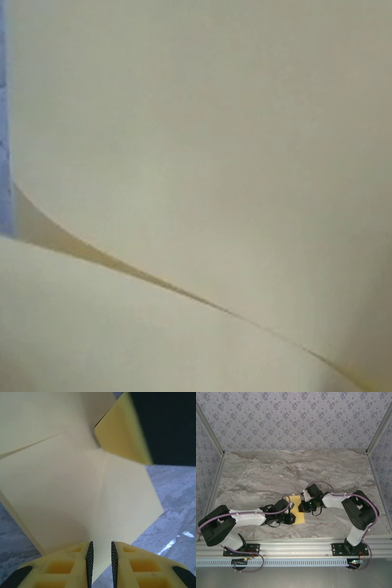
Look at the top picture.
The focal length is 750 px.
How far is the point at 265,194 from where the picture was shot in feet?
0.305

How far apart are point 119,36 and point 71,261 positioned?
0.040 metres

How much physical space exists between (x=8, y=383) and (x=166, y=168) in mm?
72

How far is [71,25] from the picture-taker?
0.373ft

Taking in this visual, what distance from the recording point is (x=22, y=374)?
150mm

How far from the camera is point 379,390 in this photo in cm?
8.7

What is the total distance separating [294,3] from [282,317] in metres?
0.040

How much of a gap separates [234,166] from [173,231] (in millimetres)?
17

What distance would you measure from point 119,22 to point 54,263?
46mm

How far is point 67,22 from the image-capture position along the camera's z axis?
0.375 feet

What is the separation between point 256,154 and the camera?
0.303 feet

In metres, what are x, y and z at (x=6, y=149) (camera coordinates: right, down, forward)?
(-0.032, -0.008, 0.135)

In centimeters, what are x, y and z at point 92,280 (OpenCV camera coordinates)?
(-1.6, 1.4, 12.4)

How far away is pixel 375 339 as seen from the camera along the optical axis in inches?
3.36

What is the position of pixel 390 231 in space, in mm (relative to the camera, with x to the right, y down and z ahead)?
(22, 4, 80)

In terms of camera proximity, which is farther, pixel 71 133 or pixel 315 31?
pixel 71 133

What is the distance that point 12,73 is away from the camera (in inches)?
5.06

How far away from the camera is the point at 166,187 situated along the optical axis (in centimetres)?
10.6

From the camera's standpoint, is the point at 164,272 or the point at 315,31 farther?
the point at 164,272
